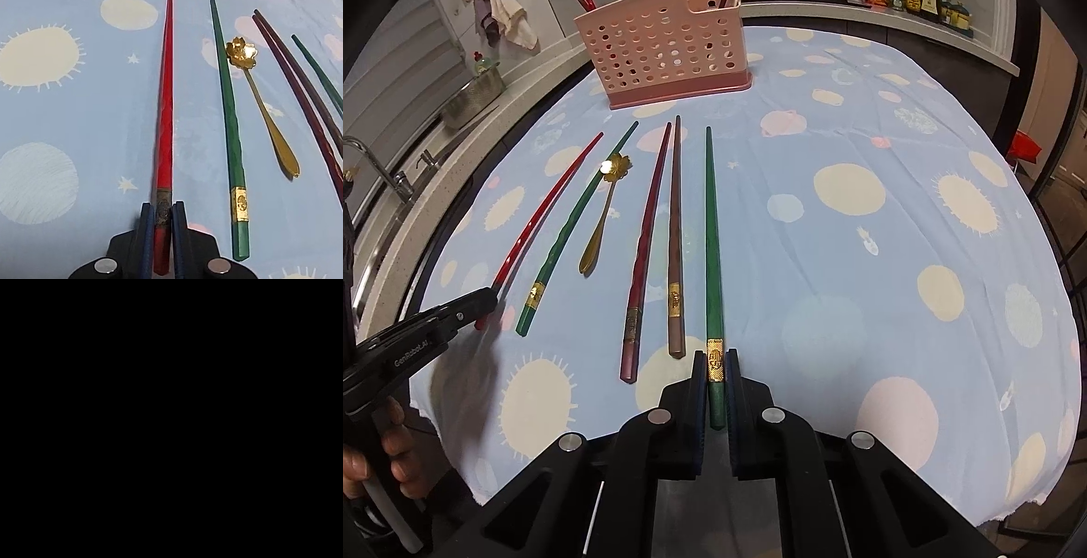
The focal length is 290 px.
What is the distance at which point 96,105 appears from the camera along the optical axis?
16.7 cm

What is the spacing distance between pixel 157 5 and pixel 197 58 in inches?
2.97

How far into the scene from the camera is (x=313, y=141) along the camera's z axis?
0.188 metres

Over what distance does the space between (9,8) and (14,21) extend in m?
0.021

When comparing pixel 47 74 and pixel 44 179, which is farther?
pixel 47 74

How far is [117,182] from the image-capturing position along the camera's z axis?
144 millimetres

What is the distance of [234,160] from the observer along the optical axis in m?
0.162

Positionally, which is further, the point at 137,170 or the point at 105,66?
the point at 105,66

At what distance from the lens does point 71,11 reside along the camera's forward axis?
21.0 cm

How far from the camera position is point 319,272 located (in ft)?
0.446

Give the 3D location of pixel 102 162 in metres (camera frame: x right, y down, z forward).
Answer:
(-0.036, 0.012, 0.148)

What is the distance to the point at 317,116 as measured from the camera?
0.204m

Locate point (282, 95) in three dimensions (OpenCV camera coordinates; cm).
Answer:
(8.6, -3.4, 20.6)

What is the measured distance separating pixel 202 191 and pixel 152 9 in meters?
0.164

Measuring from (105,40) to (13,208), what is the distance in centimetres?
13.5

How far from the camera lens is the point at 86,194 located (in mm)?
137

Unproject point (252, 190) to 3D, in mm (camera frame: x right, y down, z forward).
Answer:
(46, 29, 157)

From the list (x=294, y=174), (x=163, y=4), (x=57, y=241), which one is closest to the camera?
(x=57, y=241)

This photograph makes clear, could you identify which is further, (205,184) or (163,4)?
(163,4)

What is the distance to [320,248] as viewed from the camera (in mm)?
144

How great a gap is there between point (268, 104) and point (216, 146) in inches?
2.33

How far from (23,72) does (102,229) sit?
0.116 metres

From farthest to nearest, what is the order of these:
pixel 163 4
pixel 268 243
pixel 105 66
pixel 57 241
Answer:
pixel 163 4
pixel 105 66
pixel 268 243
pixel 57 241
